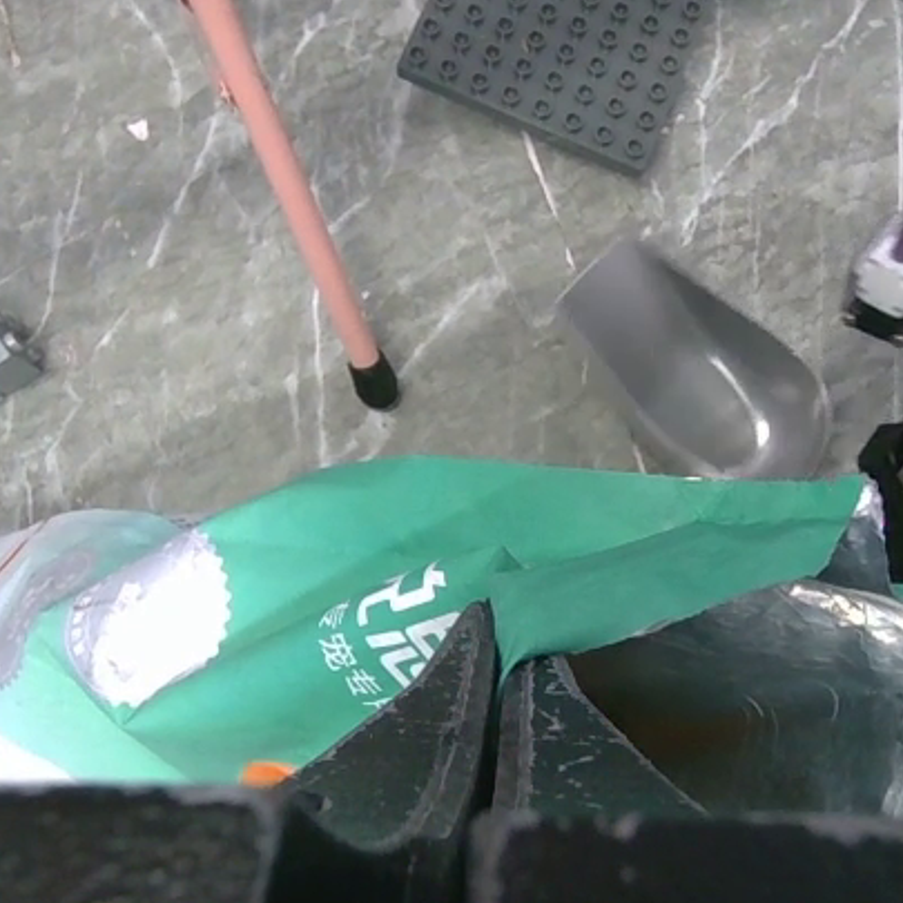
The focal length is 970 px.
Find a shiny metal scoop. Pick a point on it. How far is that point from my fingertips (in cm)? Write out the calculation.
Where the fingertips would meet: pixel (513, 628), depth ≈ 14.9 cm
Shiny metal scoop: pixel (723, 402), depth ≈ 45.4 cm
Ahead = object depth − fingertip depth = 45.4 − 14.9 = 30.5 cm
Right of the fingertips ≈ 8.7 cm
Down from the fingertips ≈ -7.0 cm
Distance = √(ahead² + right² + down²) = √(30.5² + 8.7² + (-7.0)²) = 32.5 cm
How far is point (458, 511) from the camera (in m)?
0.162
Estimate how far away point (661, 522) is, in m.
0.152
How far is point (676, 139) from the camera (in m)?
0.488
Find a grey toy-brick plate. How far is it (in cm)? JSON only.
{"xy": [551, 50], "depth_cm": 46.6}
